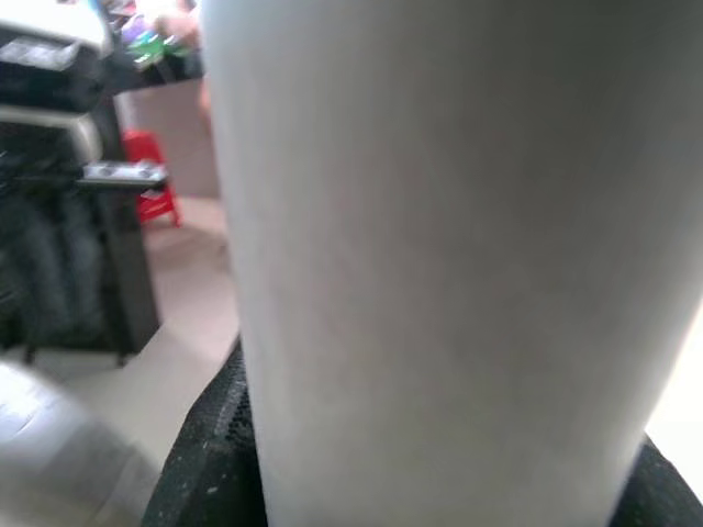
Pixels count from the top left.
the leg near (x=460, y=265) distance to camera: 4.8 centimetres
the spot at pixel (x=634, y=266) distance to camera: 4.9 centimetres
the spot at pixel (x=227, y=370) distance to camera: 7.2 centimetres
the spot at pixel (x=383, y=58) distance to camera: 4.3 centimetres
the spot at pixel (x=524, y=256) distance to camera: 4.8 centimetres
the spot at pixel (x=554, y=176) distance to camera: 4.5 centimetres
